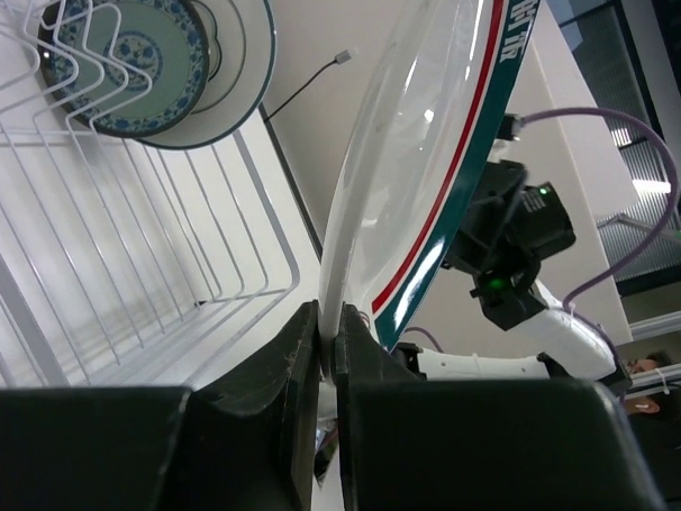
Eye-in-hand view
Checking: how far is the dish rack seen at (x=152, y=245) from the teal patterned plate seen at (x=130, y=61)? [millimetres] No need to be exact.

Just about 178 millimetres.

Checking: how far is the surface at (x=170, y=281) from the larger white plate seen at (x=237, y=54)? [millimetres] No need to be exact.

Just about 240 millimetres.

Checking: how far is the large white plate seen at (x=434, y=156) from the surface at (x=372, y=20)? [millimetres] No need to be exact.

Just about 977 millimetres.

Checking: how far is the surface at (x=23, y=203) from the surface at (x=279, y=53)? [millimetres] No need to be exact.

Just about 864 millimetres.

